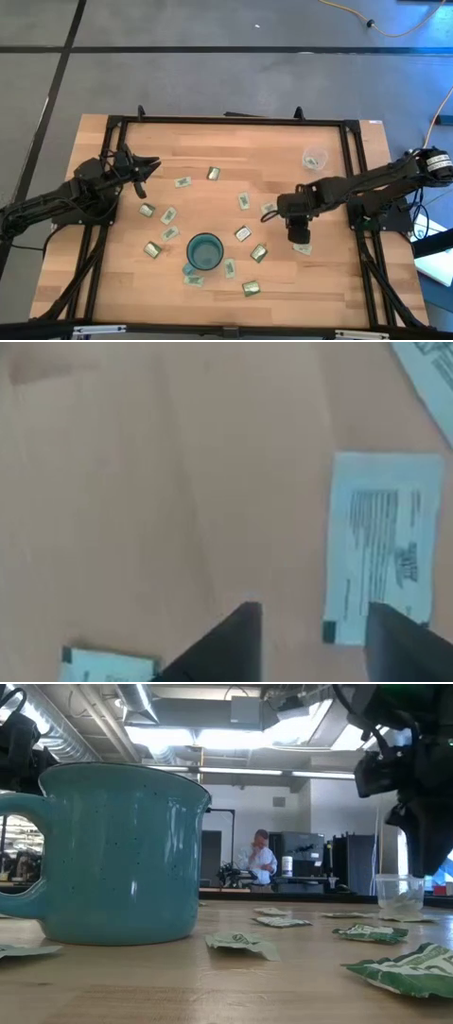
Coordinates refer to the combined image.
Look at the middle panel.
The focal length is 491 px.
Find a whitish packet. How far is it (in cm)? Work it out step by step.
Location: (384, 548)
Edges: (327, 545), (434, 553)
Size in the image = √((434 - 327)² + (553 - 545)²) = 107 px
Real size ≈ 3.1 cm
Distance from the camera = focal length × real size / size in the image = 491 × 3.1 / 107 = 14.2 cm
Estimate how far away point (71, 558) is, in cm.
15.2
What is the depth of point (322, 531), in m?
0.144
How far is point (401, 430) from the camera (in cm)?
13.8
